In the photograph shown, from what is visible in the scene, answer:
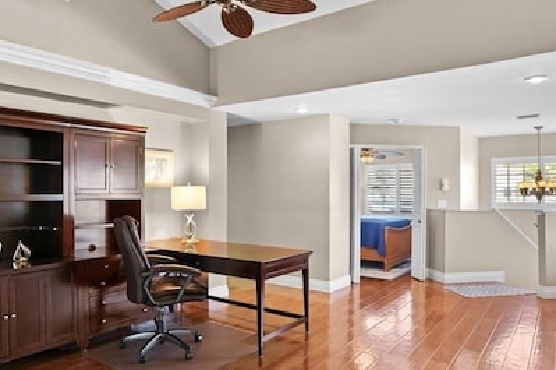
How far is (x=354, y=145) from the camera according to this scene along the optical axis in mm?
6761

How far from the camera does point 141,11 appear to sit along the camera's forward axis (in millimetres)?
4707

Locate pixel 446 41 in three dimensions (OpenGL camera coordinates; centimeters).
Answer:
(150, 128, -404)

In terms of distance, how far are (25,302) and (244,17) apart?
2725mm

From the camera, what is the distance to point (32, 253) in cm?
384

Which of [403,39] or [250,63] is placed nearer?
[403,39]

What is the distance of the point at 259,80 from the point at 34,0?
2.44 m

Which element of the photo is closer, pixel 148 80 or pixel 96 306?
pixel 96 306

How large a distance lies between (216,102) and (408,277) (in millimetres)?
4212

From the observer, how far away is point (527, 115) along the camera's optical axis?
655 cm

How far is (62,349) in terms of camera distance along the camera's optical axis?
3.65 metres

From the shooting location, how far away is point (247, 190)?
6865 mm

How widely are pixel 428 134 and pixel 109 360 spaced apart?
5.96 meters

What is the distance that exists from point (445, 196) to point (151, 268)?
555cm

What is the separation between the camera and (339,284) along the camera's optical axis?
6.22 meters

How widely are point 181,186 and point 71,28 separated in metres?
2.07

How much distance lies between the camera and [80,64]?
405 cm

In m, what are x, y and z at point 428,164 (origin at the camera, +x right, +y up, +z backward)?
(2.48, 0.34, -7.41)

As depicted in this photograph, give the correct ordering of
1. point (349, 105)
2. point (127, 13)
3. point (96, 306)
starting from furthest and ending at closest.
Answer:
1. point (349, 105)
2. point (127, 13)
3. point (96, 306)

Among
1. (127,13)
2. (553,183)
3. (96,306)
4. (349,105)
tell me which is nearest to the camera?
(96,306)

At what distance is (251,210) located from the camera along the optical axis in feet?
22.4

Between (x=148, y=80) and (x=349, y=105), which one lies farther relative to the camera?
(x=349, y=105)

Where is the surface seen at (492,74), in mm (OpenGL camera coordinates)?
(1989, 1022, -4219)
